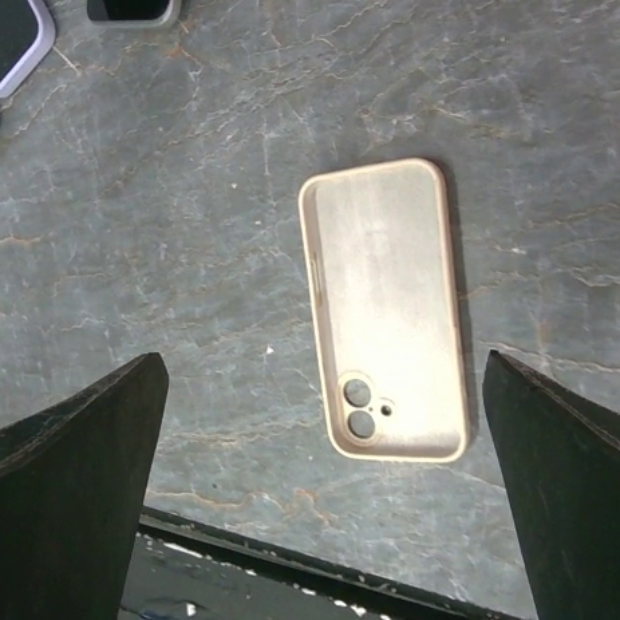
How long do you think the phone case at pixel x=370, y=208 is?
156 millimetres.
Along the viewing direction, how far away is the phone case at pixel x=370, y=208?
296 millimetres.
